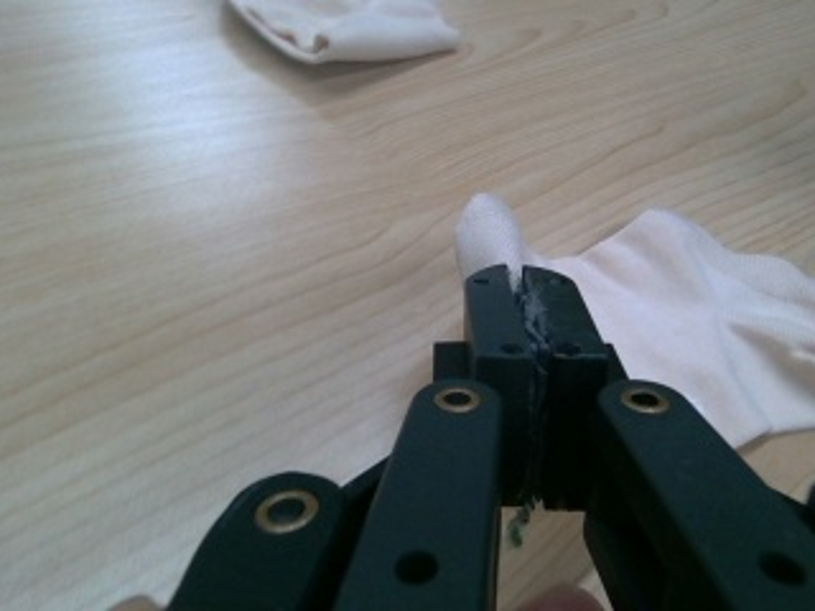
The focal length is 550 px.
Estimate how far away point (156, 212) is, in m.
0.17
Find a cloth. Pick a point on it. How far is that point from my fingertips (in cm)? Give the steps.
Where the fingertips would meet: pixel (511, 337), depth ≈ 11.2 cm
Cloth: pixel (327, 31), depth ≈ 22.4 cm
Forward = object depth − fingertip depth = 22.4 − 11.2 = 11.2 cm
Right of the fingertips ≈ -6.4 cm
Down from the fingertips ≈ -11.8 cm
Total distance = √(forward² + right² + down²) = √(11.2² + (-6.4)² + (-11.8)²) = 17.5 cm
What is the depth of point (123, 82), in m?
0.21
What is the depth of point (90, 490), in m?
0.12
